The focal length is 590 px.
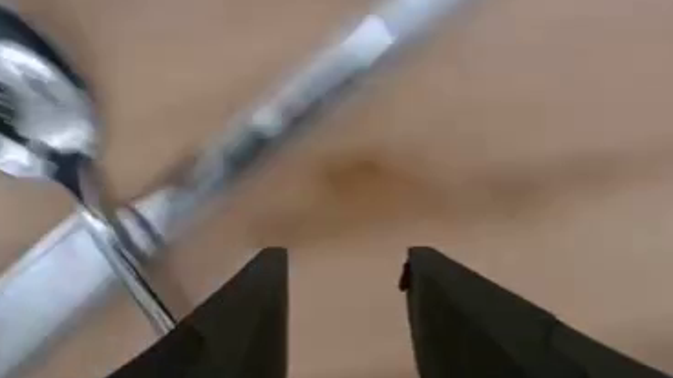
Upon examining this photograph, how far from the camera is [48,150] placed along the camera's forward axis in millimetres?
147

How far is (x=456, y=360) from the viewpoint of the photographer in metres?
0.082

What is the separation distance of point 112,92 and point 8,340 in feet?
0.245

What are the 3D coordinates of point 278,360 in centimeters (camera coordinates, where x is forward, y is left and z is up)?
(9.2, 0.9, -2.7)

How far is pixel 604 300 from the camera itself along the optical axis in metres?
0.158

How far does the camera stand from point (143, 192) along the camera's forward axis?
15.2 cm

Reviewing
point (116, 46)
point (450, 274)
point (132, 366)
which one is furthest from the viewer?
point (116, 46)

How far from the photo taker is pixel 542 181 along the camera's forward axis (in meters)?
0.153

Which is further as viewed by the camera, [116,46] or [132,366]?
[116,46]

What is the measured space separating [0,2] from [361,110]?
96mm

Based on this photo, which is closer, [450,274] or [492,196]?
[450,274]

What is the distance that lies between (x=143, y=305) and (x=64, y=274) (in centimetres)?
2.3

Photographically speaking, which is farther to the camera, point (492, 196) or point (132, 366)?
point (492, 196)

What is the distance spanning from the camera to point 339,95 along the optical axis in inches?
5.87

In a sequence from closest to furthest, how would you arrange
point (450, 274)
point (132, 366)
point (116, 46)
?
point (132, 366), point (450, 274), point (116, 46)

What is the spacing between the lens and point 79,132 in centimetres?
14.8

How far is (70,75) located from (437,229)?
102mm

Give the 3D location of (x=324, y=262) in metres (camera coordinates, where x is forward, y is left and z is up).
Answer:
(0.156, 0.003, -0.019)

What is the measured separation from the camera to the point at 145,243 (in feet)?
0.501

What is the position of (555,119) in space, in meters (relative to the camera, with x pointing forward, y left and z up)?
(0.151, -0.054, 0.017)

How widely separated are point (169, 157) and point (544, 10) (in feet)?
0.328

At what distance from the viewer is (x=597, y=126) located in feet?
0.497

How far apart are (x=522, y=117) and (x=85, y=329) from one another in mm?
128
